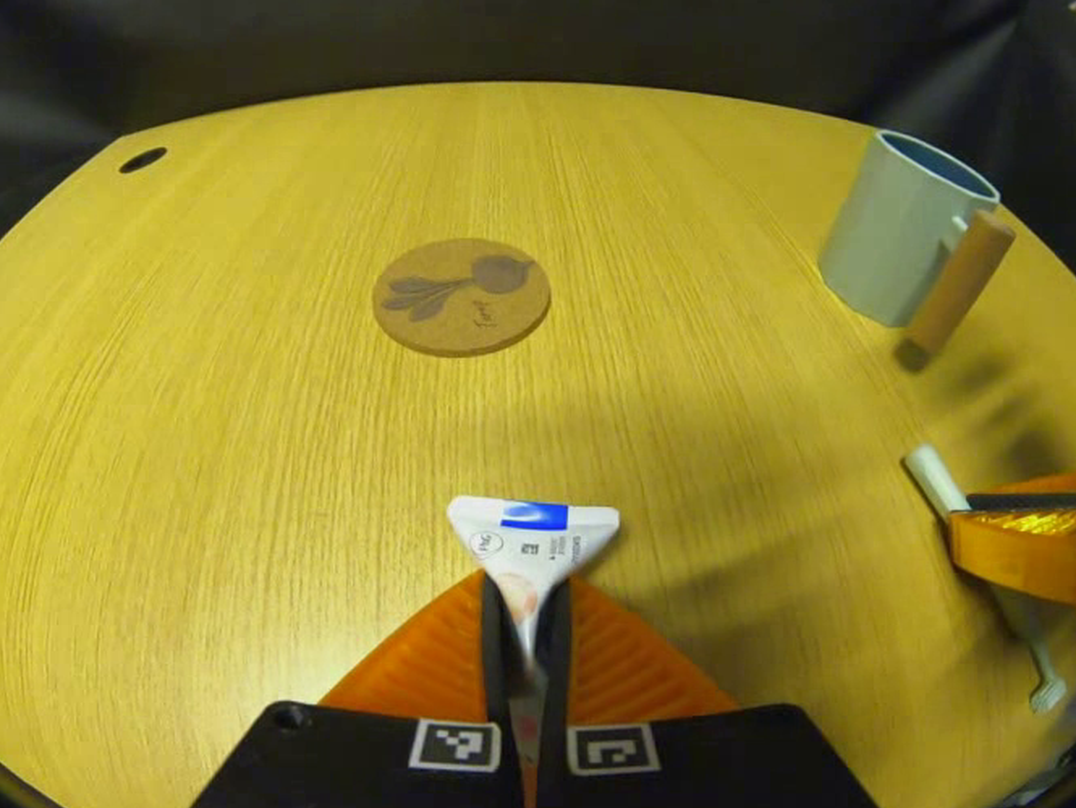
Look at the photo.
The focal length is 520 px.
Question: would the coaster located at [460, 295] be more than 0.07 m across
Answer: yes

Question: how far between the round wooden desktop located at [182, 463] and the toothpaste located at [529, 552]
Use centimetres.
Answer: 15.1 cm

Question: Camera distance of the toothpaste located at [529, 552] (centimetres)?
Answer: 13.8 cm

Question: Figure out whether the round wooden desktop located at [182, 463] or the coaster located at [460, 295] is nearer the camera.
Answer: the round wooden desktop

